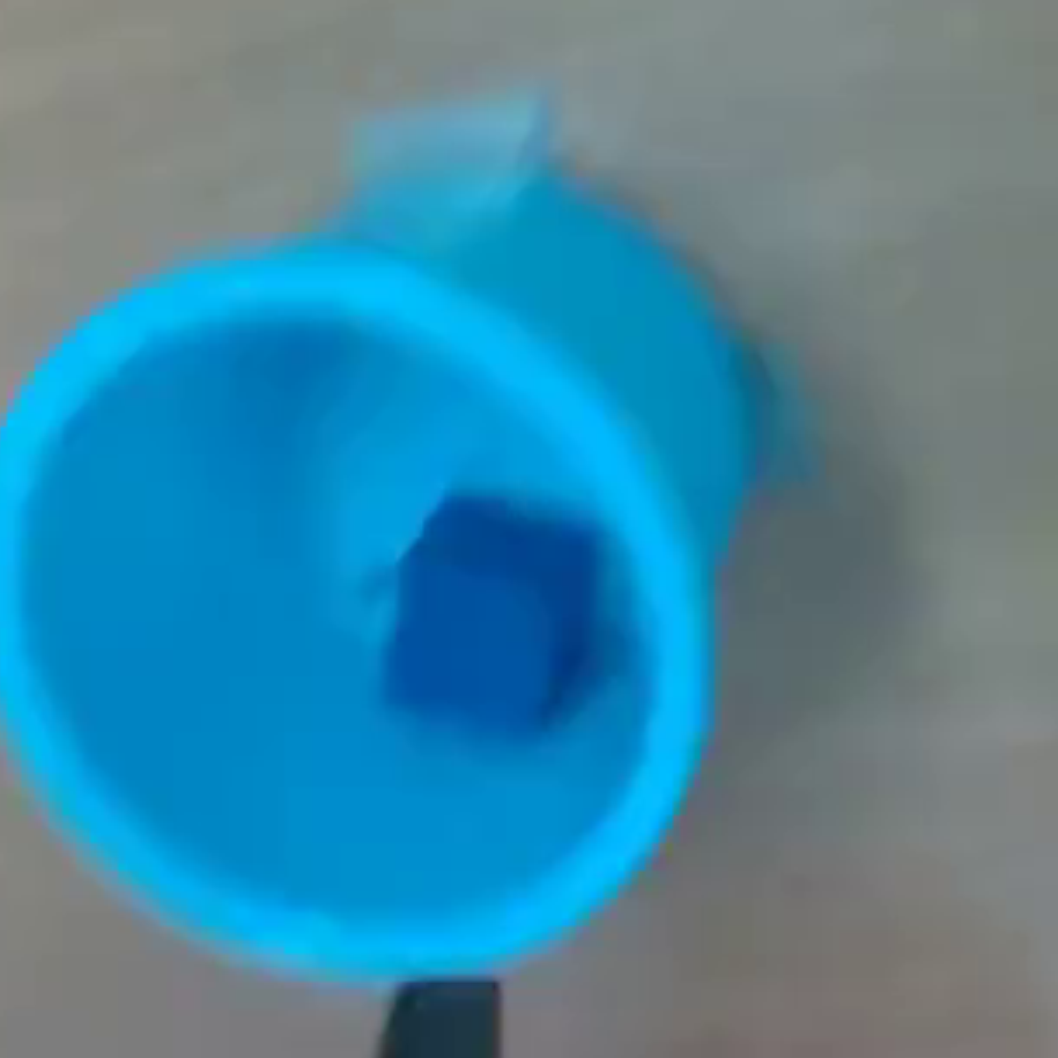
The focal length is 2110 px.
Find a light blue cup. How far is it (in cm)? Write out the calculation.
Position in the image: (213, 476)
Endpoints: (274, 966), (424, 176)
Size in the image = √((424 - 274)² + (966 - 176)²) = 804 px
Real size ≈ 11.4 cm
Distance from the camera = focal length × real size / size in the image = 2110 × 11.4 / 804 = 29.9 cm
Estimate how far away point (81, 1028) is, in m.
0.402
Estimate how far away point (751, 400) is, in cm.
32.7
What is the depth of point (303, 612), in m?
0.341
